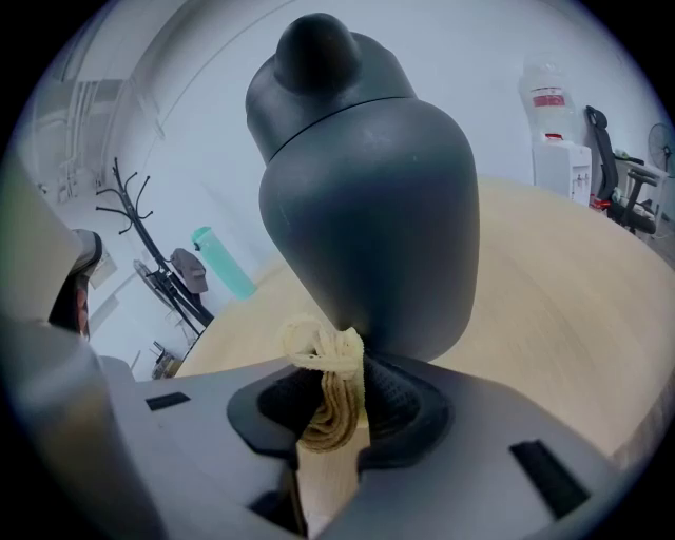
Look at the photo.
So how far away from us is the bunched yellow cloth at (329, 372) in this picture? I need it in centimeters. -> 8.7 centimeters from the camera.
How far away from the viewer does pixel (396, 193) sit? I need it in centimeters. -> It's roughly 4.8 centimeters from the lens.
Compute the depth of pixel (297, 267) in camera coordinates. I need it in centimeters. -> 8.0 centimeters.
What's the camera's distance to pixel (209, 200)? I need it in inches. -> Its depth is about 39.5 inches.
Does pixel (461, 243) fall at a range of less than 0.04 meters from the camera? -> No.
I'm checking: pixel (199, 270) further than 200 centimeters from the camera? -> No.
